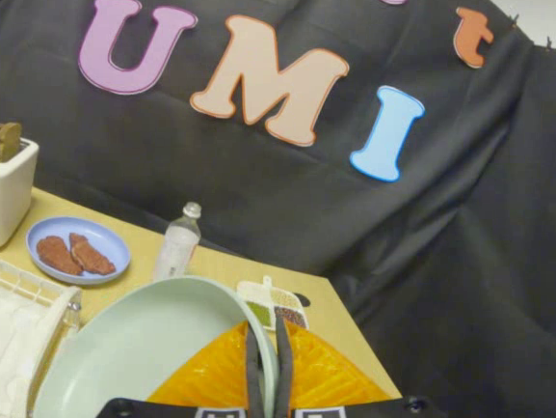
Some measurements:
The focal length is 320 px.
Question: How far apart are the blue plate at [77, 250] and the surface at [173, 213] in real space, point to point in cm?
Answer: About 35.7cm.

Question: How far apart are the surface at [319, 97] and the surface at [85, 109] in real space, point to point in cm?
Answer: About 64.2cm.

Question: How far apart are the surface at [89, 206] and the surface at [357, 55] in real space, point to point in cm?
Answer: About 92.1cm.

